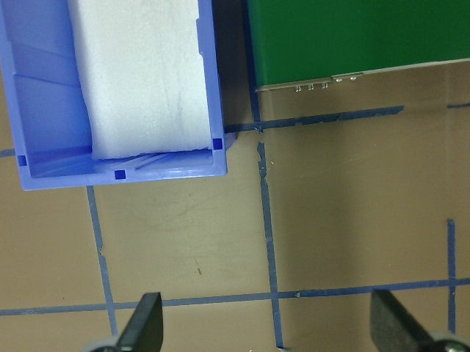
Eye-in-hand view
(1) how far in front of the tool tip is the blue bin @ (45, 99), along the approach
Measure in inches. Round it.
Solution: 8 inches forward.
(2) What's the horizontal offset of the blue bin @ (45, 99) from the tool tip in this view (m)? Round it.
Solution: That's 0.21 metres to the left.
